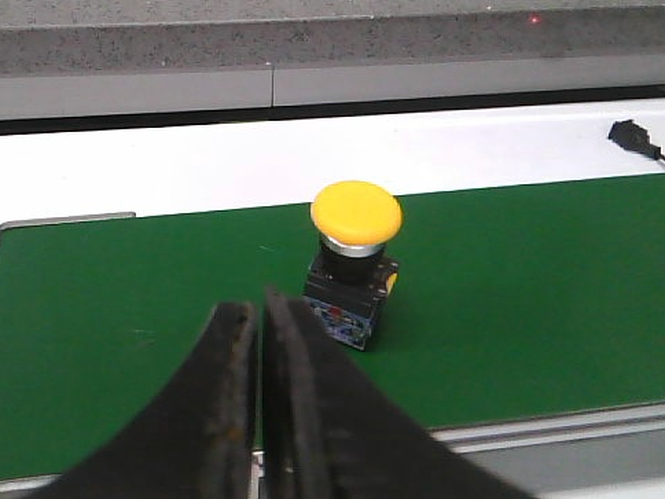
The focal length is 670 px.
* **the green conveyor belt at pixel (544, 298) ↔ the yellow button at pixel (355, 212) distance:** 5 inches
* **depth to the yellow button at pixel (355, 212):** 11 inches
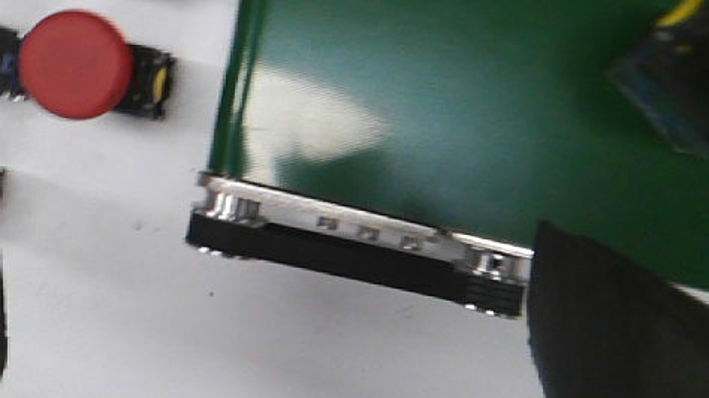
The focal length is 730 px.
* **depth to the red button at pixel (75, 56):** 10 inches
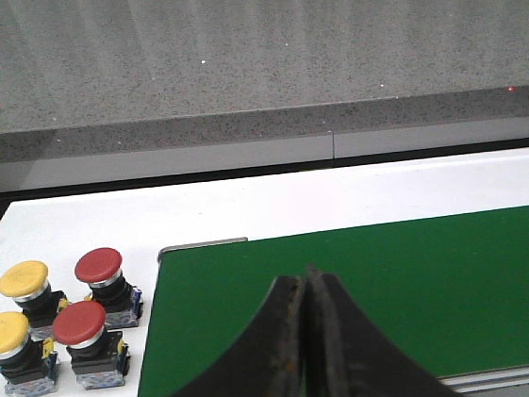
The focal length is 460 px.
* **depth to the green conveyor belt at pixel (493, 289):** 14 inches
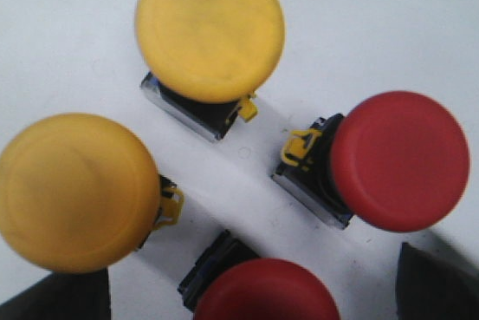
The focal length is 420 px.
* **depth to the red button at pixel (401, 154):** 4 inches
